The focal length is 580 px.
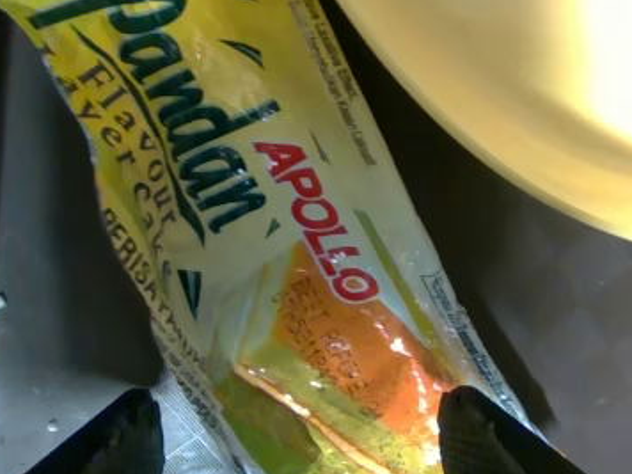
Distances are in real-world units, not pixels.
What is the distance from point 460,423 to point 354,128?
0.04 meters

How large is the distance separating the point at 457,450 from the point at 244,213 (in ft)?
0.15

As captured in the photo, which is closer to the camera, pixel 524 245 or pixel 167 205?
pixel 167 205

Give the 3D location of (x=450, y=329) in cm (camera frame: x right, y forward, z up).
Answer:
(2.3, 10.0, -1.6)

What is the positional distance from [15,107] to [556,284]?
0.10 m

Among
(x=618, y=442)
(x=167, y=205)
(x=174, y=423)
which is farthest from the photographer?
(x=618, y=442)

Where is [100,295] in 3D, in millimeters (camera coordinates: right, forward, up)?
(-37, 97, -10)

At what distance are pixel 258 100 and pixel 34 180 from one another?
1.52 inches

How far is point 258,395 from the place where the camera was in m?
0.10

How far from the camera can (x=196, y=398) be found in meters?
0.09

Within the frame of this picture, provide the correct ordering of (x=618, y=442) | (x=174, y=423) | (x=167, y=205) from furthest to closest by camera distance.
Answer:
1. (x=618, y=442)
2. (x=174, y=423)
3. (x=167, y=205)

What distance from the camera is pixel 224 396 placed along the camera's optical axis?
95mm

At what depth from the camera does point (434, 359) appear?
10.2cm

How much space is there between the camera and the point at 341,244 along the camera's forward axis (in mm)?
95

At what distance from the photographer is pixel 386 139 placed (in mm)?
99

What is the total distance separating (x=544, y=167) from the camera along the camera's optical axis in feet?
0.30

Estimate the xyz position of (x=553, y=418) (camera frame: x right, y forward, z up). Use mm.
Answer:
(49, 122, -37)

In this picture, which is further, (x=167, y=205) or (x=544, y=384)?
(x=544, y=384)

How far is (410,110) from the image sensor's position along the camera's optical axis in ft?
0.32

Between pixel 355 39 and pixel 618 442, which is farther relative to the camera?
pixel 618 442

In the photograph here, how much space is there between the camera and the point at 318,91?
0.08m

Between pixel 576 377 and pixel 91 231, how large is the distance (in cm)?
9.8

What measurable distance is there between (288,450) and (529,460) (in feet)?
0.14
